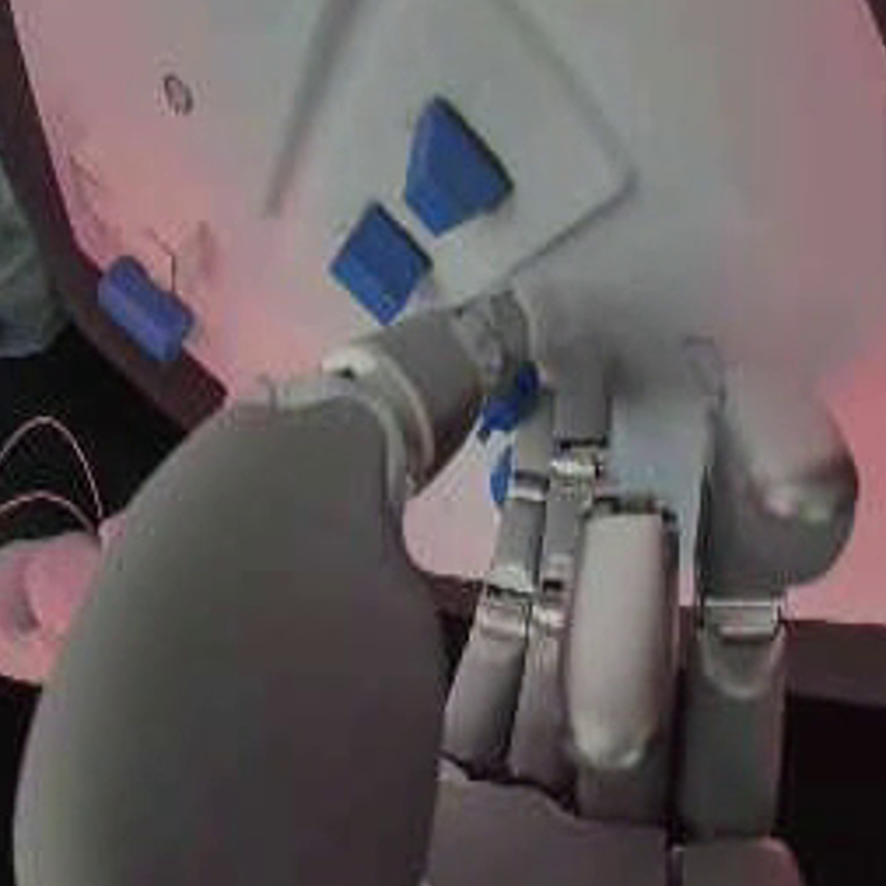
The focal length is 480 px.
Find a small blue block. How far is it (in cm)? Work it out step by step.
Pixel: (457, 176)
Opposite edges: (418, 128), (474, 212)
Apparent span = sqrt((474 - 418)^2 + (212 - 128)^2) = 101 px
Real span ≈ 1.8 cm
Distance from the camera = focal length * real span / apparent span = 480 * 1.8 / 101 = 8.6 cm
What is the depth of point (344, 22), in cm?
8.7
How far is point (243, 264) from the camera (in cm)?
19.4
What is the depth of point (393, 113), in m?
0.095
